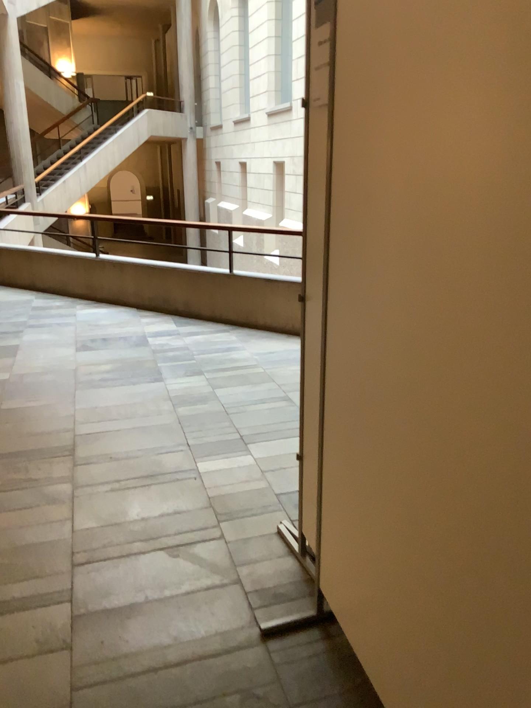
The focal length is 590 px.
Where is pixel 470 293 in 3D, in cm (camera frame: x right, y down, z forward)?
(35, -10, 100)

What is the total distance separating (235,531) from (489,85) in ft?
6.60

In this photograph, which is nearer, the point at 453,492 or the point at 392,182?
the point at 453,492

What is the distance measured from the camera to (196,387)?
4.06m

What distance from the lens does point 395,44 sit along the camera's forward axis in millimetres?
1169

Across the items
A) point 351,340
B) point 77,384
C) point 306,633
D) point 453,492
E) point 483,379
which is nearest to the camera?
point 483,379

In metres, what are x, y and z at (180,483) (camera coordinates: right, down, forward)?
(-0.42, 0.64, 2.84)

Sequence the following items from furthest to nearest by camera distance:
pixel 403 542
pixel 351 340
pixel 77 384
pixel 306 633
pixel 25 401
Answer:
pixel 77 384, pixel 25 401, pixel 306 633, pixel 351 340, pixel 403 542

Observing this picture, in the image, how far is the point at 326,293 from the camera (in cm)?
172

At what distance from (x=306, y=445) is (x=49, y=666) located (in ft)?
3.49

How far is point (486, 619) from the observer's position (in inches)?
40.9

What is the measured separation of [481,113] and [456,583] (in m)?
0.85

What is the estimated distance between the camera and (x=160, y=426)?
347 cm

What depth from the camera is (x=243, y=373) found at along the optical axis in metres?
4.31

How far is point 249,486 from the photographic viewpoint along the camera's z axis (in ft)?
9.20

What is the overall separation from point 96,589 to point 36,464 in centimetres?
109

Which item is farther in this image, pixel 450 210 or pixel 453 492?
pixel 453 492

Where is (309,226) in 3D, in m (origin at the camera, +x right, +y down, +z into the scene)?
(0.13, -0.39, 1.83)

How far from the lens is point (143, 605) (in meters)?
2.06

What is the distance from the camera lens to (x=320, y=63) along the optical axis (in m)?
1.63

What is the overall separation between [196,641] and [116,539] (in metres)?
0.67

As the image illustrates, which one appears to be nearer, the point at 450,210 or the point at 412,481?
the point at 450,210

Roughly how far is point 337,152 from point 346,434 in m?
0.75
